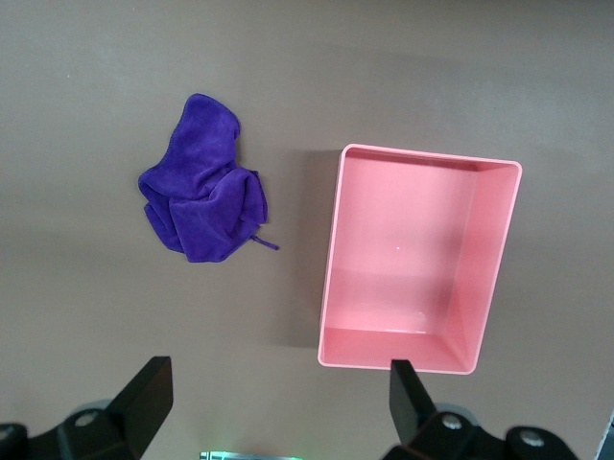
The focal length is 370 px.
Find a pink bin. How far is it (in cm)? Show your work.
Position in the image: (420, 219)
Edges: (329, 252), (497, 273)
Size in pixels = √((497 - 329)² + (273 - 252)²) = 169 px
Actual size ≈ 24.9 cm
Depth = focal length × actual size / size in pixels = 370 × 24.9 / 169 = 54.5 cm
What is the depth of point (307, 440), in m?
0.698
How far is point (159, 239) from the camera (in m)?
0.586
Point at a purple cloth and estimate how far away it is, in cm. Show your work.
Position in the image: (205, 208)
Edges: (177, 126), (225, 258)
Size in pixels = √((225 - 177)² + (258 - 126)²) = 140 px
Actual size ≈ 21.3 cm
Depth = focal length × actual size / size in pixels = 370 × 21.3 / 140 = 56.3 cm
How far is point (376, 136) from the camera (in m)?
0.564
